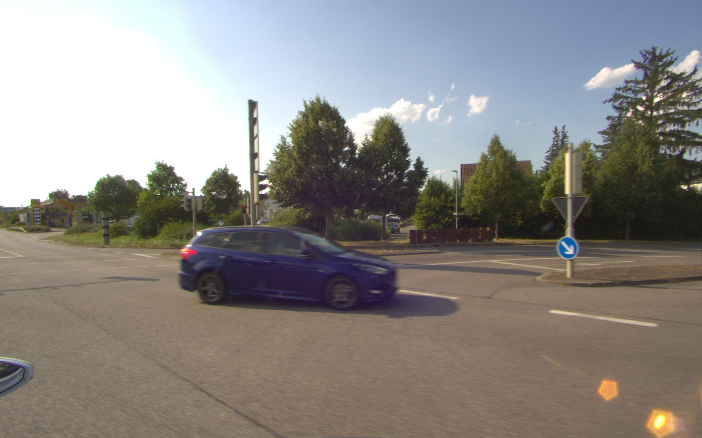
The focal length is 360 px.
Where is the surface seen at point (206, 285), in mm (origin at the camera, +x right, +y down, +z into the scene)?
(-2866, 1130, 7074)

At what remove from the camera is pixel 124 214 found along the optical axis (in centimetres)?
5165

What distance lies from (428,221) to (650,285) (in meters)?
26.9

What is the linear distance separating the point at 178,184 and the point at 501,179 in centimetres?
4245

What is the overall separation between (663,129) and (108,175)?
6847 centimetres

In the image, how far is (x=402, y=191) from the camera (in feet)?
86.3

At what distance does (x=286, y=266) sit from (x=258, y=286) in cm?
67

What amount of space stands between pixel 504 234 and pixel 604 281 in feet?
85.2

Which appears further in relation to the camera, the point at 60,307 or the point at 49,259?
the point at 49,259

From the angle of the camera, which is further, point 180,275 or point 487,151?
point 487,151

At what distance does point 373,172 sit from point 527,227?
17.3 m

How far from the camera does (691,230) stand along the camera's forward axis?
31673mm

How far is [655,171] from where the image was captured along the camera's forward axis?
28.4m

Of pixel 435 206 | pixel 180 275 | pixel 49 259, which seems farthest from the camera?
pixel 435 206

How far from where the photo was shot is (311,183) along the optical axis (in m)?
23.1

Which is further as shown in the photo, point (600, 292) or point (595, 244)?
point (595, 244)

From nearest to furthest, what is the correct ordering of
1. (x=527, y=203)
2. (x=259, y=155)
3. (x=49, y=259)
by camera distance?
1. (x=259, y=155)
2. (x=49, y=259)
3. (x=527, y=203)

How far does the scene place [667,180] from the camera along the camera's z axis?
30303 millimetres

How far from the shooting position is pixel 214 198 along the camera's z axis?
146 feet

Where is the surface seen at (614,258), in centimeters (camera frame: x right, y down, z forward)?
(1339, 163, 1827)

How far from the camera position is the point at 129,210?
53977 millimetres

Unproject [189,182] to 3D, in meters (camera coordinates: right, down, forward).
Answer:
(-23.37, -5.99, 51.70)

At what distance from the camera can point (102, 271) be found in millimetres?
11976
